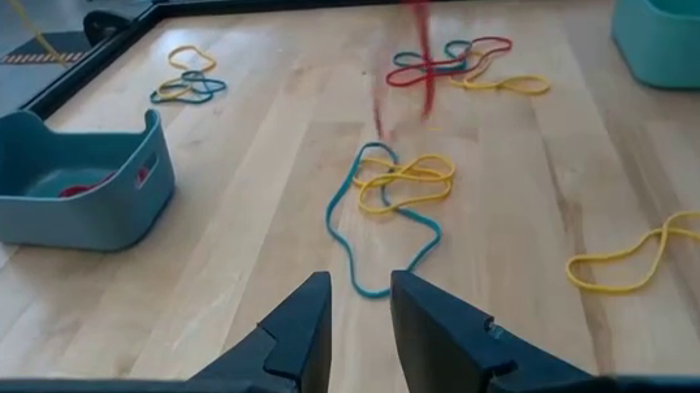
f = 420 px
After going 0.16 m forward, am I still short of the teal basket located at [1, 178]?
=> yes
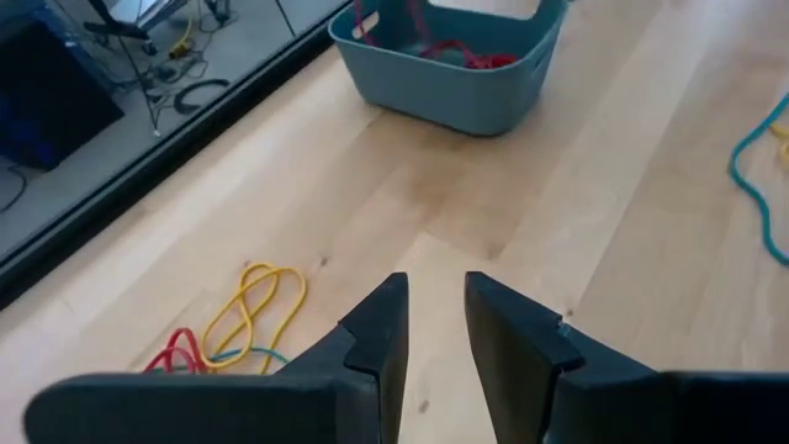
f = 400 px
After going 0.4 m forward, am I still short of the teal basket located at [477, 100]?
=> no
